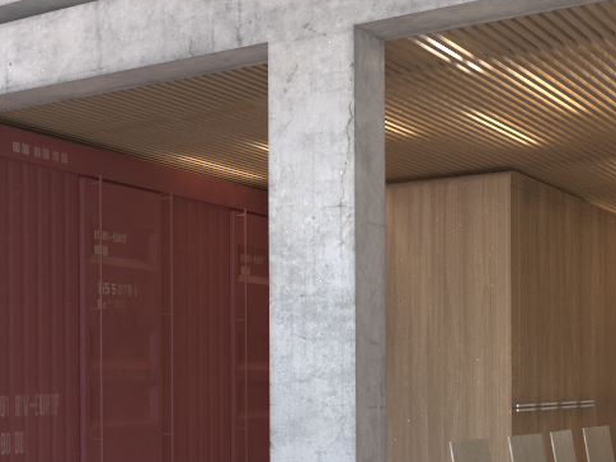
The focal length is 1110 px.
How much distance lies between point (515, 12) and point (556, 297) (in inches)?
204

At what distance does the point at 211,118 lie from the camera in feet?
25.7

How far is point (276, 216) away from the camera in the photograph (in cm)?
597

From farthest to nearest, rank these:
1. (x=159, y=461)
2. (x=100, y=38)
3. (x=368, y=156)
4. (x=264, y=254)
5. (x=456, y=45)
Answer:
1. (x=264, y=254)
2. (x=159, y=461)
3. (x=100, y=38)
4. (x=456, y=45)
5. (x=368, y=156)

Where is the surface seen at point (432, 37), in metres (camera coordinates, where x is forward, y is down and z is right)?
(6.06, -1.01, 0.66)

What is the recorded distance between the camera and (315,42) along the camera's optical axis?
234 inches

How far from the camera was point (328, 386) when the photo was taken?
224 inches

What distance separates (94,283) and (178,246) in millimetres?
1116

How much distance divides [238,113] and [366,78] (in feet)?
6.41

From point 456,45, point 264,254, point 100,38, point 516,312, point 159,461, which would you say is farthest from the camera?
point 264,254

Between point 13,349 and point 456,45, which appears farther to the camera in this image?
point 13,349

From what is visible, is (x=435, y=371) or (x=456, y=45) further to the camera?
(x=435, y=371)

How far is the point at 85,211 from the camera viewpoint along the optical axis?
8.30m

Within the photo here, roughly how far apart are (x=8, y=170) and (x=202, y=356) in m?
2.49

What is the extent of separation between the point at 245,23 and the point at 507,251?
400 cm

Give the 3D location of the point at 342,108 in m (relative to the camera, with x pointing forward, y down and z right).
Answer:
(5.82, -0.61, 0.18)

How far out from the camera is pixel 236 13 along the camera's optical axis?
20.5 ft

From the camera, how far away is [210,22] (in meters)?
6.34

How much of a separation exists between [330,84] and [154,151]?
3.35 metres

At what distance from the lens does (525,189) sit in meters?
9.81

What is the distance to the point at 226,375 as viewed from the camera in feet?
31.8

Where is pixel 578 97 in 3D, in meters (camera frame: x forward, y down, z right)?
(7.36, -0.85, 1.75)
